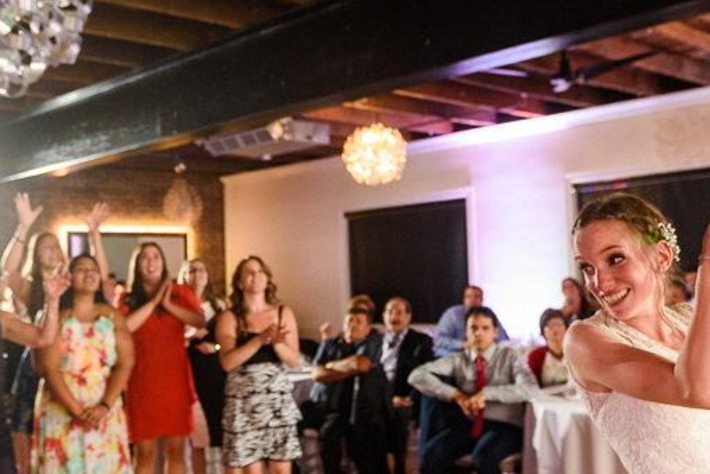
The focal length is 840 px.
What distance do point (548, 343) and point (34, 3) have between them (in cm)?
392

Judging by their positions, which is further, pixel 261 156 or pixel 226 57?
pixel 261 156

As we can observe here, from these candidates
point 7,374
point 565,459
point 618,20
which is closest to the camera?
point 618,20

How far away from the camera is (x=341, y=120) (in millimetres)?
8538

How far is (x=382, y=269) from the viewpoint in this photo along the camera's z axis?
10417mm

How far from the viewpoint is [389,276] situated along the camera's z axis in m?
10.3

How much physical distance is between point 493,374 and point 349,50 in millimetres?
2194

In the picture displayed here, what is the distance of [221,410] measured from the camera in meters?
5.90

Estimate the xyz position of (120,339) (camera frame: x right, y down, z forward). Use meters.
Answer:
(-1.28, 0.56, 4.53)

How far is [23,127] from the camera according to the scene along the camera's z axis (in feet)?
20.7

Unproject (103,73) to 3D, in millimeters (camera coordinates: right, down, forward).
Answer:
(-1845, -1203, 6062)

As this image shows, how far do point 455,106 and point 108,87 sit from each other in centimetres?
423

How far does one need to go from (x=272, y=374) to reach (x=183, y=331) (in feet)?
2.60

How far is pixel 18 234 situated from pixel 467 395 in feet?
8.91

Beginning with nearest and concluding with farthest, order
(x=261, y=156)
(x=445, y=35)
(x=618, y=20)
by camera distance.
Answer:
1. (x=618, y=20)
2. (x=445, y=35)
3. (x=261, y=156)

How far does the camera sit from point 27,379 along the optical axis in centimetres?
492

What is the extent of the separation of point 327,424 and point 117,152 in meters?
2.38

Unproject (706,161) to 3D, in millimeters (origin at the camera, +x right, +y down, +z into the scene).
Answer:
(3169, -688, 7758)

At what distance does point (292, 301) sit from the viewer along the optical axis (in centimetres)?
1158

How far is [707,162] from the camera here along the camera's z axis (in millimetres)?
7747

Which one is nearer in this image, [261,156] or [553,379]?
[553,379]

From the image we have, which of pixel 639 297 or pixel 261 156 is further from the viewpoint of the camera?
pixel 261 156

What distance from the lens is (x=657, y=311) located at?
176 centimetres
